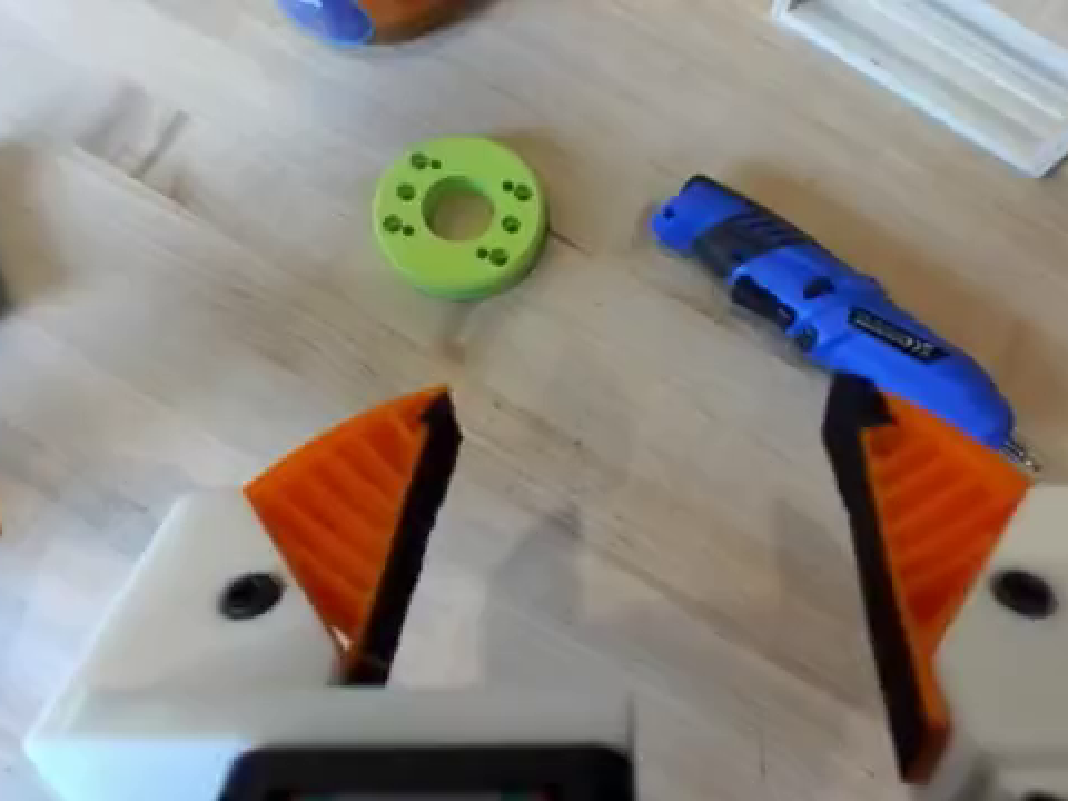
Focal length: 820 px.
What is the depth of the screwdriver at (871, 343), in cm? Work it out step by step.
Real size ≈ 22.9 cm
Opposite edges: (679, 191), (1020, 462)
Apparent size = sqrt((1020 - 679)^2 + (462 - 191)^2) = 436 px
Distance = focal length * real size / apparent size = 820 * 22.9 / 436 = 43.1 cm
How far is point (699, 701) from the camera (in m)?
0.39
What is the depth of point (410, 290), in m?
0.44
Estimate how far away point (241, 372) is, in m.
0.42
